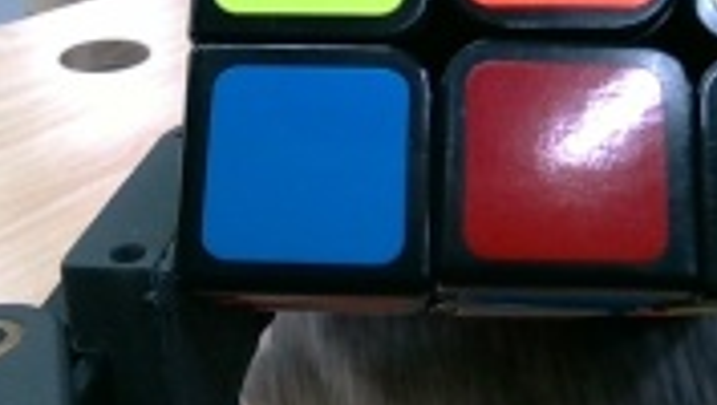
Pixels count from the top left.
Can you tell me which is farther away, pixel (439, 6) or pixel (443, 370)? My answer is pixel (443, 370).
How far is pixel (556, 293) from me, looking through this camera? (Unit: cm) Looks like 6.7 cm.
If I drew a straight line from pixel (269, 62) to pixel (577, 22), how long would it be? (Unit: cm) roughly 2.5 cm
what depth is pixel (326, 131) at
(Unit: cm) The camera is 7.2 cm from pixel (326, 131).
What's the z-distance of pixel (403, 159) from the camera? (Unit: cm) Approximately 7.0 cm.
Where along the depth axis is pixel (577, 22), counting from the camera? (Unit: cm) About 7.0 cm from the camera.
